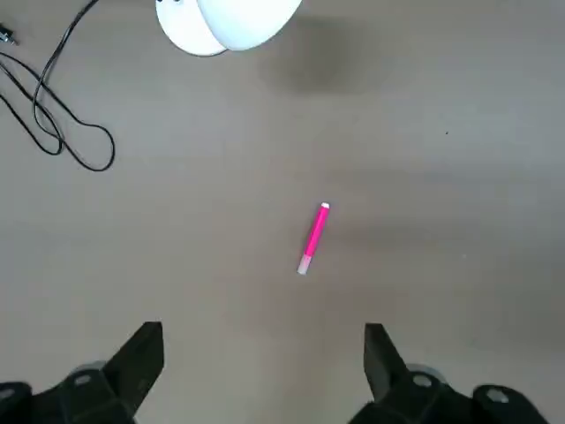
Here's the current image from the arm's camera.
**Question:** The gripper needs to line up with the pink marker seen at (313, 239); what side-to-side move does that take?
A. left: 2.1 in
B. right: 2.1 in
**Answer:** B.

**Question:** How far forward is the pink marker seen at (313, 239), measured from the fingertips along where the gripper points?
A. 81.7 in
B. 17.3 in
C. 37.6 in
**Answer:** B.

